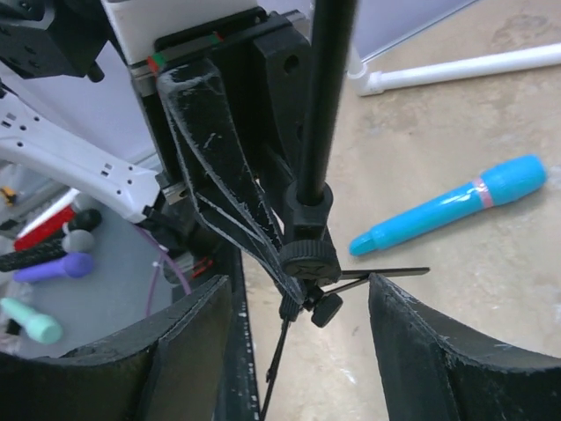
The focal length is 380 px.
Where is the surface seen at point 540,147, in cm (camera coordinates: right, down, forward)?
(31.2, -7.6, 43.8)

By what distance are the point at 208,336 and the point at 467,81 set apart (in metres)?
0.562

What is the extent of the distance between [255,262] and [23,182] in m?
1.005

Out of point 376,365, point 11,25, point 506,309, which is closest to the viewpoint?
point 11,25

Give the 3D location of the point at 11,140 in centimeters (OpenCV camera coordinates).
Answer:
(-28.3, -7.4, 41.9)

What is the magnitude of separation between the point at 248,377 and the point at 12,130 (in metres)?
0.388

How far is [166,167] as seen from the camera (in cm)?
20.2

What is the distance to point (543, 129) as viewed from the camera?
44.7cm

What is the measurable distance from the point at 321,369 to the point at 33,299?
2.140 feet

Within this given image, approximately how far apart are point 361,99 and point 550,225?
344 millimetres

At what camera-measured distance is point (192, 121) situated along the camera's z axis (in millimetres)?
149

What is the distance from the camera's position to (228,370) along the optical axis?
50.2cm

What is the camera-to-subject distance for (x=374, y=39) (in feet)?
2.305

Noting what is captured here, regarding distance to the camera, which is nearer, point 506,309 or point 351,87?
point 506,309

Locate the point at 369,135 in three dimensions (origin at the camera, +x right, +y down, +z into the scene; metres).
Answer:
(0.137, -0.115, 0.580)

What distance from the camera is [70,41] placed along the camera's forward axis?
8.70 inches

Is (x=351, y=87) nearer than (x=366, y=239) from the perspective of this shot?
No

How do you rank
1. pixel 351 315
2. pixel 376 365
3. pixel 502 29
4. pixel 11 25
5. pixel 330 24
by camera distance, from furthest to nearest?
pixel 502 29 > pixel 351 315 > pixel 376 365 > pixel 11 25 > pixel 330 24

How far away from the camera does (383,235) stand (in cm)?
45.5

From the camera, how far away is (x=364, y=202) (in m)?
0.526

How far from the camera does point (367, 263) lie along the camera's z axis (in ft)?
1.575

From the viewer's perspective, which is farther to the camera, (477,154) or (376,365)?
(477,154)

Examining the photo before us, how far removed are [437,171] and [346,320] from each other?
0.227 metres
